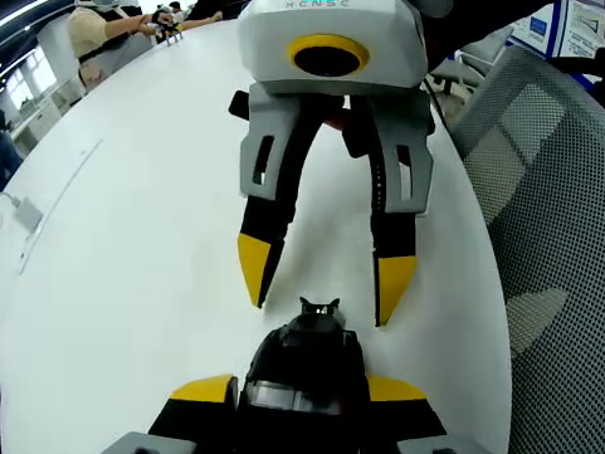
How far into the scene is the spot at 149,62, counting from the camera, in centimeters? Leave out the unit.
79.8
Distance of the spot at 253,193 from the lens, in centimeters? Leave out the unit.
14.7
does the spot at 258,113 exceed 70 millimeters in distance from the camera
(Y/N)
Y.
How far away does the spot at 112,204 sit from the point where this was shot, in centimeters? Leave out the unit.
26.6
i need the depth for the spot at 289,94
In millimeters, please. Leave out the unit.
131
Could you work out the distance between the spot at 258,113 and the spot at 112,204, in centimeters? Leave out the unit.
24.6
